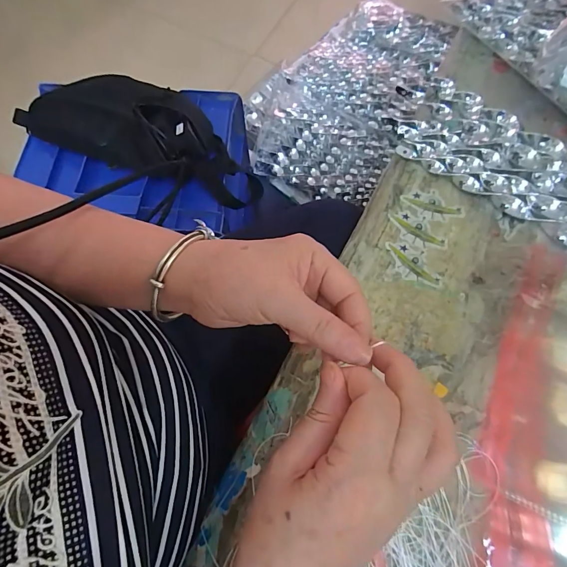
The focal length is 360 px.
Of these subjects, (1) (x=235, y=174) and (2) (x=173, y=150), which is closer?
(2) (x=173, y=150)

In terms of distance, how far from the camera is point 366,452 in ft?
0.504

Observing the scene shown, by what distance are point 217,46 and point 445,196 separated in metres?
1.340

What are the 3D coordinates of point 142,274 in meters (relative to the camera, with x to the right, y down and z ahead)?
(-0.082, -0.005, 0.211)

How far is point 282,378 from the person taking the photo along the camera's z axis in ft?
1.039

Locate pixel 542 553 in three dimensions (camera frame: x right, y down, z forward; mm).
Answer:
(193, 201, 269)

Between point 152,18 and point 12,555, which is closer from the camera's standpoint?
point 12,555

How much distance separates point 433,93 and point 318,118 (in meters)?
0.367

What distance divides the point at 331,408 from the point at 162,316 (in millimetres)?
128

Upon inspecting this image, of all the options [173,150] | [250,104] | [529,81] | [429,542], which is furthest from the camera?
[250,104]

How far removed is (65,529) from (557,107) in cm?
53.0

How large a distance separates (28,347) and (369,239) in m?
0.281

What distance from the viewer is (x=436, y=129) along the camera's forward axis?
14.60 inches

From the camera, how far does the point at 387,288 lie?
0.337 meters

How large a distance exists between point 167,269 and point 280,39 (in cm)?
142.2

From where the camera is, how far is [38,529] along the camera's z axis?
0.518 feet

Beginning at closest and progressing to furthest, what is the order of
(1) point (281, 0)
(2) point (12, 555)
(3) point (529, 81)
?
1. (2) point (12, 555)
2. (3) point (529, 81)
3. (1) point (281, 0)

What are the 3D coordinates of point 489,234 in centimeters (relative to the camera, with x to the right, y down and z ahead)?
(20.1, -4.7, 35.3)

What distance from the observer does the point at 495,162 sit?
0.355 m

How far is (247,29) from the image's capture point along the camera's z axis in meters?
1.328

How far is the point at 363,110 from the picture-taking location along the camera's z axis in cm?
72.8

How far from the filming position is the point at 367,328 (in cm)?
20.5
